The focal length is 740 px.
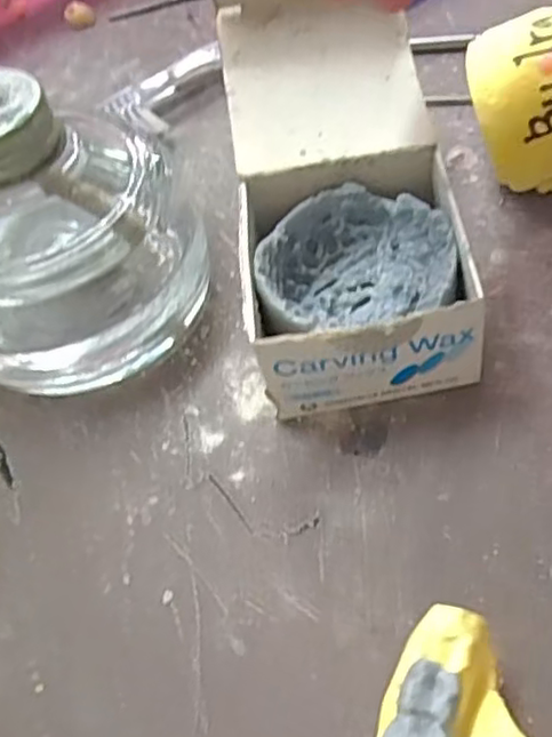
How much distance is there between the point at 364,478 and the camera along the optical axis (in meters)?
0.181

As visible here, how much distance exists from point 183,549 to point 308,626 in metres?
0.035

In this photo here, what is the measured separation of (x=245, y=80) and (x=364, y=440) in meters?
0.103

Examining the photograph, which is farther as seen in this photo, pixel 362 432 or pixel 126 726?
pixel 362 432

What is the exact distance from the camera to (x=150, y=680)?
166 millimetres

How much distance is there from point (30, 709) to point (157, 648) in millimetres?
27

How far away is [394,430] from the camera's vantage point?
18.7 centimetres

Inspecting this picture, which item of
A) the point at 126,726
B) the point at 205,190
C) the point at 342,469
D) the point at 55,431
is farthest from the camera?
the point at 205,190

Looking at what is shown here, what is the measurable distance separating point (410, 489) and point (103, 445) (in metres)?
0.080

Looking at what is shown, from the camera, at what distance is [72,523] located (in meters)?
0.190

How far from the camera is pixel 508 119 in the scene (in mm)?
208

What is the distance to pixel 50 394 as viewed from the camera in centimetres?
20.9

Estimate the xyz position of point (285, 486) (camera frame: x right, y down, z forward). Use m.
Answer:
(0.003, 0.028, 0.184)

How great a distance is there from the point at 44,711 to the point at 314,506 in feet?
0.229

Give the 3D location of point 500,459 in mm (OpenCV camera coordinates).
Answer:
(55, 22, 177)

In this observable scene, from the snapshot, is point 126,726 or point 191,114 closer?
point 126,726

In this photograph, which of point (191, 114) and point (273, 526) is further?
point (191, 114)

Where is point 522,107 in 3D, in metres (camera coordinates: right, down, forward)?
(0.073, -0.076, 0.206)

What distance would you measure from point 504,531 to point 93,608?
0.095 m

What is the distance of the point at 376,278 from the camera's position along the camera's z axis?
0.650ft

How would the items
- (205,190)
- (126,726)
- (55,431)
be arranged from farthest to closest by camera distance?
(205,190) > (55,431) > (126,726)

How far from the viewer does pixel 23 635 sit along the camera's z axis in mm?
177

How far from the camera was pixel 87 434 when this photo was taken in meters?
0.203
